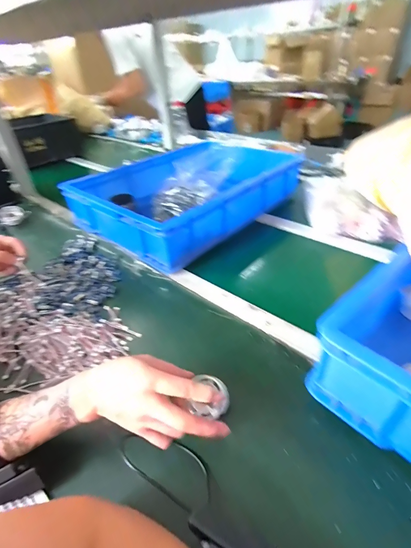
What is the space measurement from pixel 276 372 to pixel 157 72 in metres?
1.602

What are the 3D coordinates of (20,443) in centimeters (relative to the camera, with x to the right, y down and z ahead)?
(-21.0, 19.3, 33.4)

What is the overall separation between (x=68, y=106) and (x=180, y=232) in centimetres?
148.6

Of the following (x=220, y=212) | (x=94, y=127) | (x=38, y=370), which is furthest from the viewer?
(x=94, y=127)

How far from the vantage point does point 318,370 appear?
37.6 centimetres

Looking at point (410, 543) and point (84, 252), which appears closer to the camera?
point (410, 543)

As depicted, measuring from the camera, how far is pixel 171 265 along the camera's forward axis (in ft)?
2.125

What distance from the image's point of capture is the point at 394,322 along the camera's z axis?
480mm

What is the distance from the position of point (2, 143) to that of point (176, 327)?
1020 mm

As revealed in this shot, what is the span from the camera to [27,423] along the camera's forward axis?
0.336 metres

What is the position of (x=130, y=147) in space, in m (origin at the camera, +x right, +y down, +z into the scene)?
(-0.452, -0.760, 1.767)

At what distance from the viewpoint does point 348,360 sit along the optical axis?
0.317 meters

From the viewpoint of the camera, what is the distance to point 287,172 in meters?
0.853

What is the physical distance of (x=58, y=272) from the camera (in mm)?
684

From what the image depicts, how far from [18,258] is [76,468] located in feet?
1.354

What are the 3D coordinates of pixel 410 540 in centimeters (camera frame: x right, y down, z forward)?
(20.8, 27.0, 29.8)

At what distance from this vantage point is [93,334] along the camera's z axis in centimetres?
52.5

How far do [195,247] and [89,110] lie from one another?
176.3 centimetres

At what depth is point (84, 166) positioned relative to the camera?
148.3 centimetres

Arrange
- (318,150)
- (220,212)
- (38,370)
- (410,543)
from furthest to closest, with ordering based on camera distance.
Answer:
(318,150) > (220,212) > (38,370) > (410,543)

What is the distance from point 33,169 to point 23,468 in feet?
4.876

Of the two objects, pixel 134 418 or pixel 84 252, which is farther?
pixel 84 252
